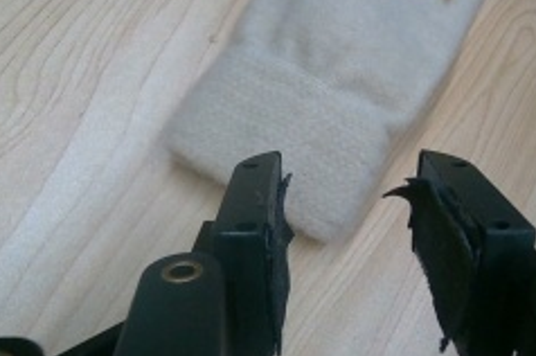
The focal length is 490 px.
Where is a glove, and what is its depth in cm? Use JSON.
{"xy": [318, 84], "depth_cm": 18.4}
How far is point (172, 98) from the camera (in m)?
0.19
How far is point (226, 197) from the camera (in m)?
0.09
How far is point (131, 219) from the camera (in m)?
0.17
